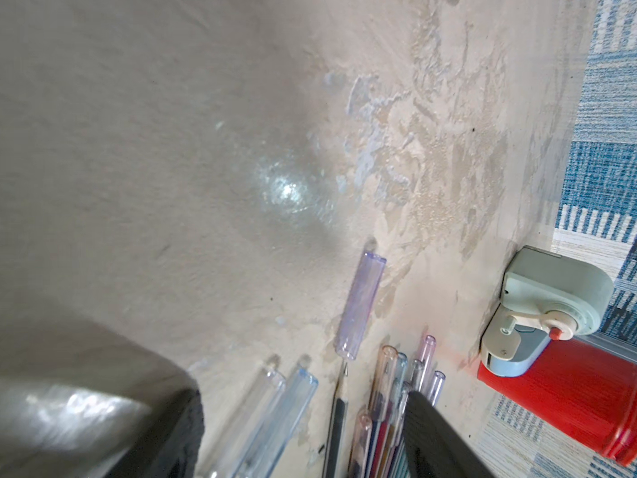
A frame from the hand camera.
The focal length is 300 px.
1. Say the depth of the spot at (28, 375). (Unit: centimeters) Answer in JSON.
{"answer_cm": 6.0}
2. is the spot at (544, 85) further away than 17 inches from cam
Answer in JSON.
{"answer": false}
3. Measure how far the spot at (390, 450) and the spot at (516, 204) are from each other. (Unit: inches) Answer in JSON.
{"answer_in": 9.4}
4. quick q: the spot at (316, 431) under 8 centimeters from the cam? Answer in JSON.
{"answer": false}
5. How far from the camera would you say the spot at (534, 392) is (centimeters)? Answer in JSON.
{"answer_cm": 38.0}
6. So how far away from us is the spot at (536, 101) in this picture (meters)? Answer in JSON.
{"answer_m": 0.262}
